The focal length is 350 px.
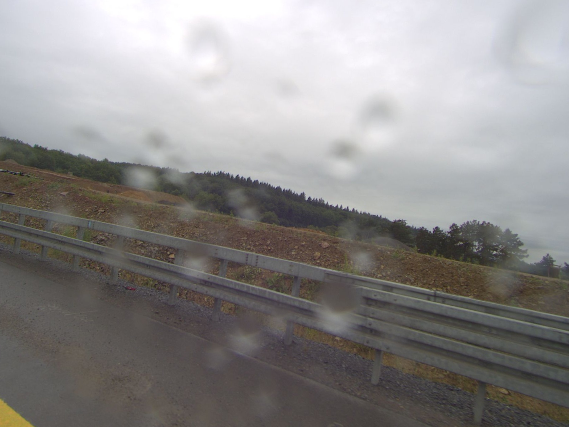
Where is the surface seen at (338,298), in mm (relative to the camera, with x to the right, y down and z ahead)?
(1633, 2488, 10727)

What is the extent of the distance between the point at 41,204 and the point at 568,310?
2430 cm

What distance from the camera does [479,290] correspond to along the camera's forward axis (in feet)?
33.6

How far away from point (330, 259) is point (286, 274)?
24.8ft

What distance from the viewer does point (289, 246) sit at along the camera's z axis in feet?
42.6

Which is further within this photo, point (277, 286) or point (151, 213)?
point (151, 213)

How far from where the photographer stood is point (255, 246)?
1343cm

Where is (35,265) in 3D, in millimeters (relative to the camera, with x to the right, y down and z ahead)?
(-5462, 1092, 7385)

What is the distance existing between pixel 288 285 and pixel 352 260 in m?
2.92

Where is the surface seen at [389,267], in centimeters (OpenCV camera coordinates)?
(341, 171, 1158)

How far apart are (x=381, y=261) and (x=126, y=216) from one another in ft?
40.3

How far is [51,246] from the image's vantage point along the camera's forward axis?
721 centimetres

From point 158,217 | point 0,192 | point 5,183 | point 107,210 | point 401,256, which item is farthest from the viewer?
point 5,183

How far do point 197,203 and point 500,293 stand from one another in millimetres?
12476

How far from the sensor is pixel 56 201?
1997cm

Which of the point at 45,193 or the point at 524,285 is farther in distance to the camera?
the point at 45,193

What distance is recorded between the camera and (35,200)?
20.7 m

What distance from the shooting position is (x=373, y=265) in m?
11.7

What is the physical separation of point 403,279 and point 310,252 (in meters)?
3.26

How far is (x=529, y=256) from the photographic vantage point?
80.6 m

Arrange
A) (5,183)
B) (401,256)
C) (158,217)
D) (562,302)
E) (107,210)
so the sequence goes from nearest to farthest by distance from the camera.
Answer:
(562,302)
(401,256)
(158,217)
(107,210)
(5,183)

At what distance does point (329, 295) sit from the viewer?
35.3 feet

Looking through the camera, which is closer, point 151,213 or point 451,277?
point 451,277
